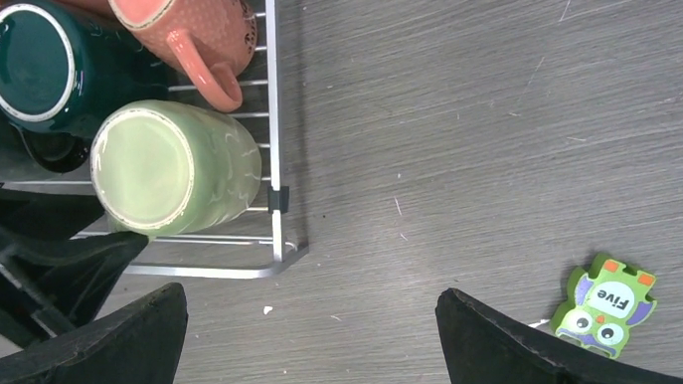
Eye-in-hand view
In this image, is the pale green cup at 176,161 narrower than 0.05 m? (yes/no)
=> No
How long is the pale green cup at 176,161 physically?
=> It's about 0.11 m long.
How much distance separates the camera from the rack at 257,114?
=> Somewhere near 0.32 m.
